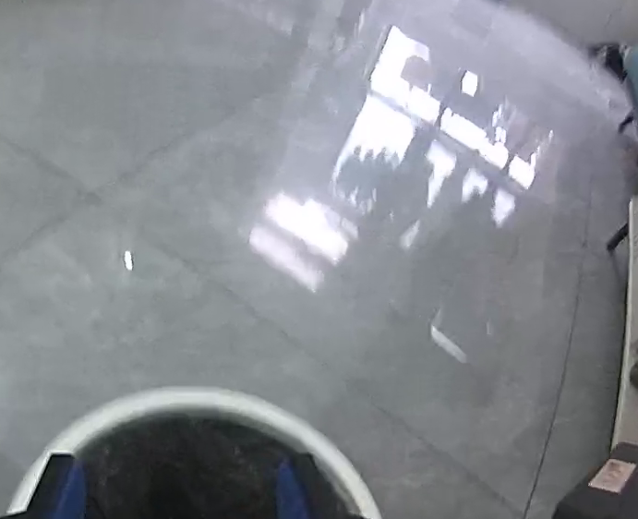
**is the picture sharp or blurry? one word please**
blurry

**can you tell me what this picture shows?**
it shows a shiny grey floor with bright reflections on it, a round dark object with a pale rim at the bottom, and black and blue gripper fingers at the lower edge.

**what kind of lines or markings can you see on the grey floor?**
the grey floor has thin, dark straight lines running across it, some of them crossing.

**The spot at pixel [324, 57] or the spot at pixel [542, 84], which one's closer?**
The spot at pixel [324, 57].

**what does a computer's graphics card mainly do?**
renders images for the display

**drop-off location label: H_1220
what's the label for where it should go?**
H_1220

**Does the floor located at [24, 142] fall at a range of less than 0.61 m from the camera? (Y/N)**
N.

